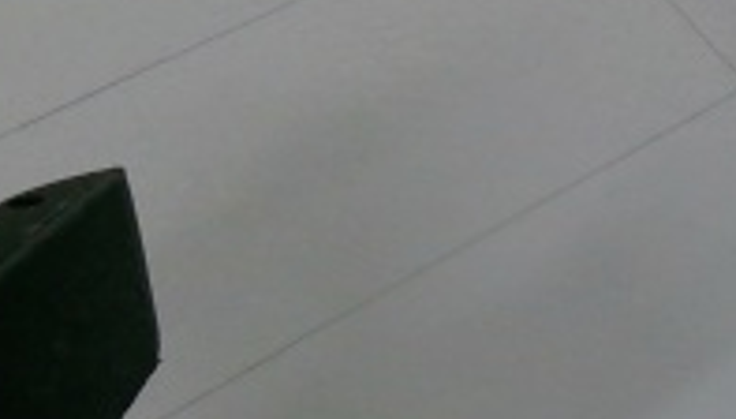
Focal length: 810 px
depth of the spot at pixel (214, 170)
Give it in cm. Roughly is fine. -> 22
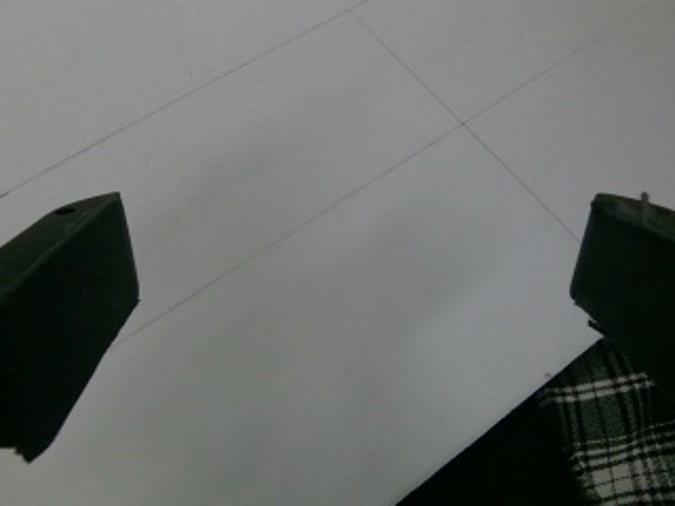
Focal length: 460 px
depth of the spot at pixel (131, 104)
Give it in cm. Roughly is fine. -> 22
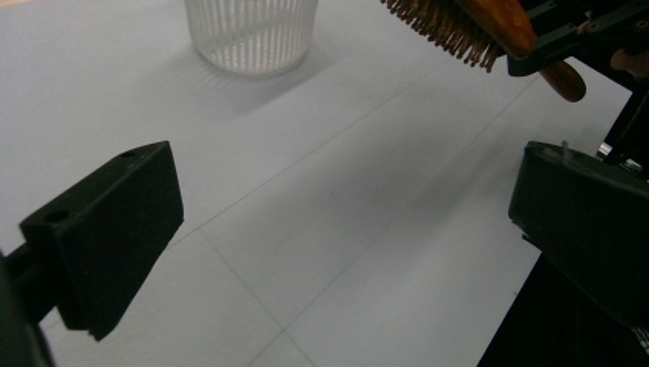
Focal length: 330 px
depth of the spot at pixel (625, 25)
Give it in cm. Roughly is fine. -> 20
